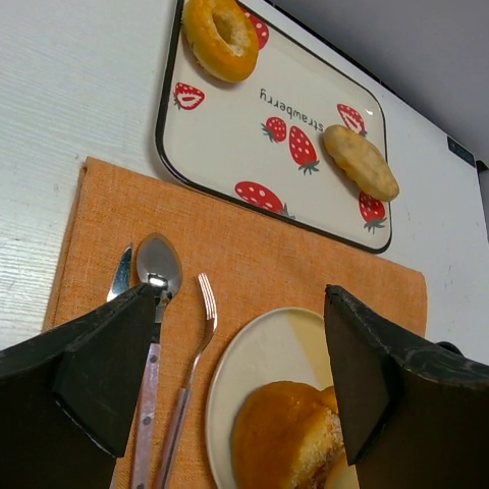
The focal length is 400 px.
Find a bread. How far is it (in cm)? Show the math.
Location: (356, 155)
Endpoints: (328, 127), (397, 196)
Size in pixels = √((397 - 328)² + (196 - 127)²) = 98 px
Real size ≈ 13.1 cm
Distance = focal length × real size / size in pixels = 400 × 13.1 / 98 = 53.5 cm
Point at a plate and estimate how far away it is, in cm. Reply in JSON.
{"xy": [281, 345], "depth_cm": 40.1}
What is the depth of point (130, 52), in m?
0.39
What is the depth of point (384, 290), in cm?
51.1
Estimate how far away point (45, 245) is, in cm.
30.2
